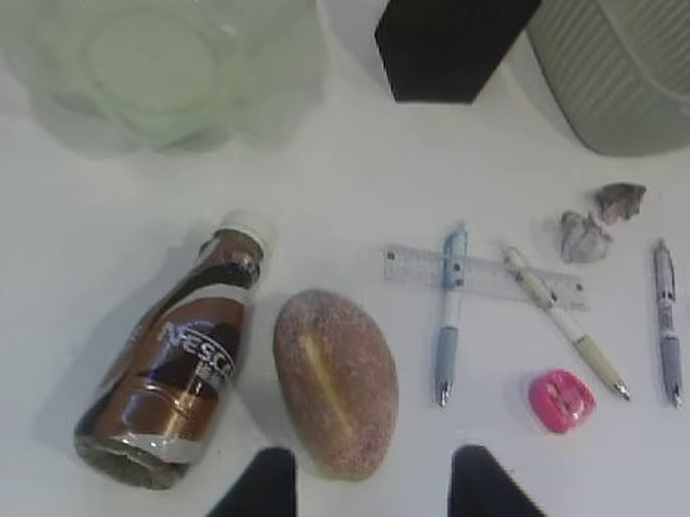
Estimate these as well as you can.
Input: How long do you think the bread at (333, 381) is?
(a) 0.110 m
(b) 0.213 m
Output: (a) 0.110 m
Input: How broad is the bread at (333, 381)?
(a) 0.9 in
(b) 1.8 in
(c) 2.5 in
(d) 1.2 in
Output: (c) 2.5 in
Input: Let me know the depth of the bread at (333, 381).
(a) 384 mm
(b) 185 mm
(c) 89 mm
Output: (a) 384 mm
